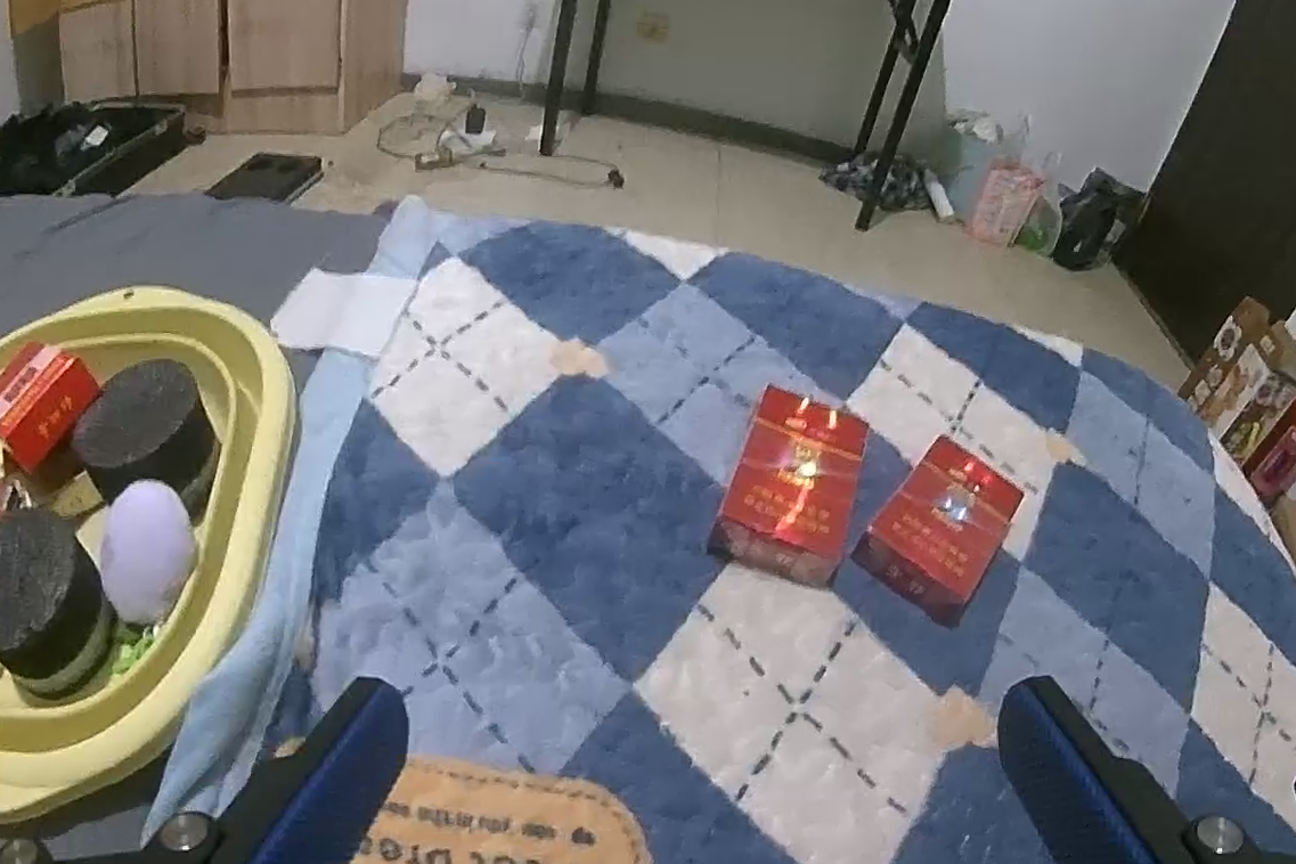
For the log: distance between the grey sheet at column 235, row 249 and the small red box at column 792, row 490 in m? 0.370
Pick the farther one: the yellow basin or the grey sheet. grey sheet
What distance separates the small red box at column 792, row 490 from the camera in m? 0.291
